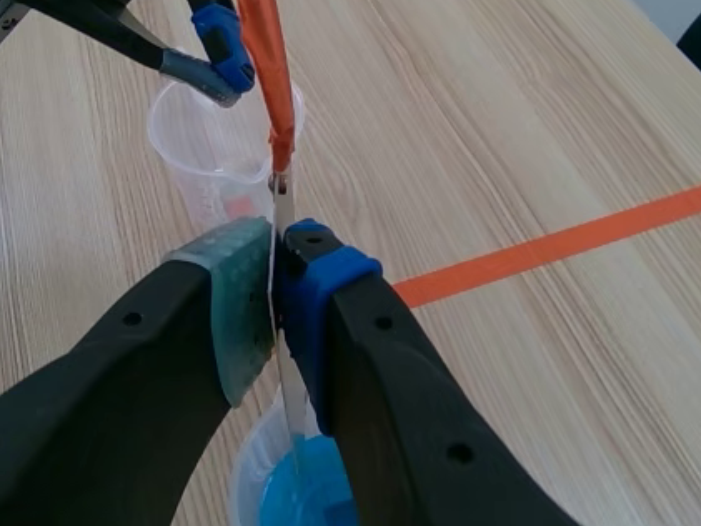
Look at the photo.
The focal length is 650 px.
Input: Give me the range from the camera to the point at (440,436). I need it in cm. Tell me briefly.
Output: The point at (440,436) lies at roughly 7.0cm from the camera.
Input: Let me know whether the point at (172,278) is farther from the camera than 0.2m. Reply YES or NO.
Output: NO
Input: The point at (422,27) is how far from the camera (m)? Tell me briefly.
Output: The depth of the point at (422,27) is 0.561m.
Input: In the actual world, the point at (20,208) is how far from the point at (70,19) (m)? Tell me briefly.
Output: The real-world distance between the point at (20,208) and the point at (70,19) is approximately 0.274m.
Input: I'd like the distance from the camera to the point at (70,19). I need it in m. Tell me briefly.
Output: The camera is separated from the point at (70,19) by 0.231m.
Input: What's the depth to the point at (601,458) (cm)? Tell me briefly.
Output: The estimated depth of the point at (601,458) from the camera is 36.9cm.
